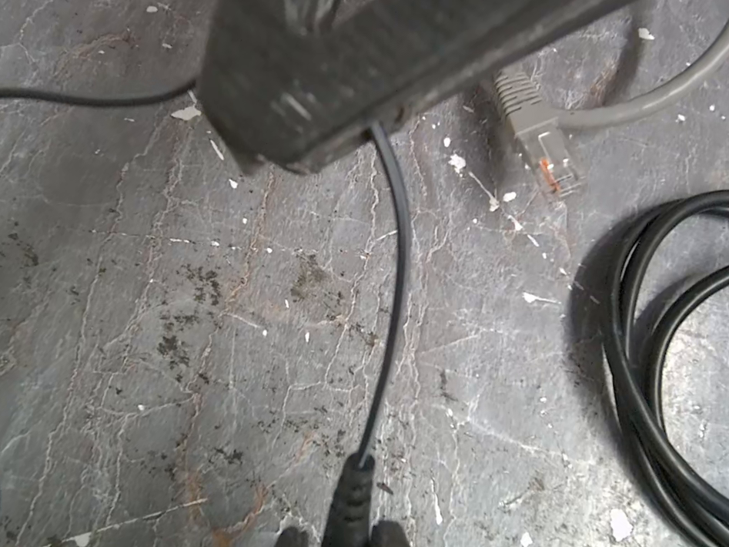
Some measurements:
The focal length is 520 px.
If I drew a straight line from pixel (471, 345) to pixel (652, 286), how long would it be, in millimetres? The distance is about 62 millimetres.
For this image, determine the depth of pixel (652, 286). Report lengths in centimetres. Looks like 17.2 centimetres.
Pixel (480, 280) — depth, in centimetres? It's 16.8 centimetres away.
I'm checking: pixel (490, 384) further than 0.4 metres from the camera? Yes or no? No.
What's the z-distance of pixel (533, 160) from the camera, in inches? The camera is 6.0 inches from pixel (533, 160).
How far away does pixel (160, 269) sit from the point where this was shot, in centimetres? Depth: 16.3 centimetres.
